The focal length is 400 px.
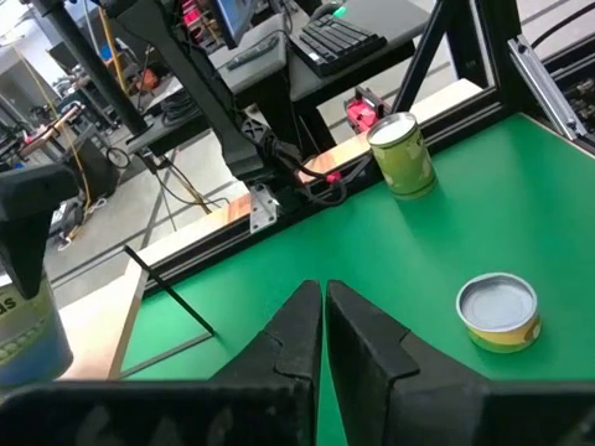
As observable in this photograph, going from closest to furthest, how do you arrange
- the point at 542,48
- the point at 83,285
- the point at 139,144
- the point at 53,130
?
the point at 542,48
the point at 139,144
the point at 83,285
the point at 53,130

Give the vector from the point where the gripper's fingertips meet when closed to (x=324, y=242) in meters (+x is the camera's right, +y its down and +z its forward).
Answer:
(0.030, 0.007, 0.464)

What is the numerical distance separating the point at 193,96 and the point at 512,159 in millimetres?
415

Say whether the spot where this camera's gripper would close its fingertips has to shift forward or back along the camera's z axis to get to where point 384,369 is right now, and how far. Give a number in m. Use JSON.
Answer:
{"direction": "back", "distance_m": 0.049}

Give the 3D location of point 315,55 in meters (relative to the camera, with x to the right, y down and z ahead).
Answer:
(0.040, -0.387, 0.928)

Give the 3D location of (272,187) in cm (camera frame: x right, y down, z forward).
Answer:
(-4.0, -5.5, 62.6)

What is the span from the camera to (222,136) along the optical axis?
55.7cm

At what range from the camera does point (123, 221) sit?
3299 millimetres

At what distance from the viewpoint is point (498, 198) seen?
475 millimetres

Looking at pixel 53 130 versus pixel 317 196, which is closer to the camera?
pixel 317 196

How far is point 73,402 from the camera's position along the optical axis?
1.35 inches

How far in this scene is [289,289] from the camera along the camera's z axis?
0.54 meters

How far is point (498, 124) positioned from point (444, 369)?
23.68 inches

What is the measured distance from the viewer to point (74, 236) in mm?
3614

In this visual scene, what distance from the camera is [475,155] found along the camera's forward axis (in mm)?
552

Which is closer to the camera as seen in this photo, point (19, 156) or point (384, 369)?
point (384, 369)

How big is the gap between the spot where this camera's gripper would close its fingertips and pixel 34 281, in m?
0.29

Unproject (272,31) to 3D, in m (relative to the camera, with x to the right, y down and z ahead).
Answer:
(-0.071, -0.528, 1.106)

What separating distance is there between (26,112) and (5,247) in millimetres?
4420

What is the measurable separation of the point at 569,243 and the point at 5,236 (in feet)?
1.58

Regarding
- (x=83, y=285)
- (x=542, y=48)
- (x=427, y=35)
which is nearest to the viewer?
(x=427, y=35)

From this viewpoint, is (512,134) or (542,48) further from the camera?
(542,48)

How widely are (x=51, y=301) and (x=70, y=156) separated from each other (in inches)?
159.69

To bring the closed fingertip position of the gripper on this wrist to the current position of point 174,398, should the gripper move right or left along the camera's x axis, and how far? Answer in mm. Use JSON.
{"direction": "left", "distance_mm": 18}

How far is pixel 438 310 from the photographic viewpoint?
0.41 meters

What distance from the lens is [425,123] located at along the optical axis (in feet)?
2.08

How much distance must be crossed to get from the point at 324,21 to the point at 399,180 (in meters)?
0.77
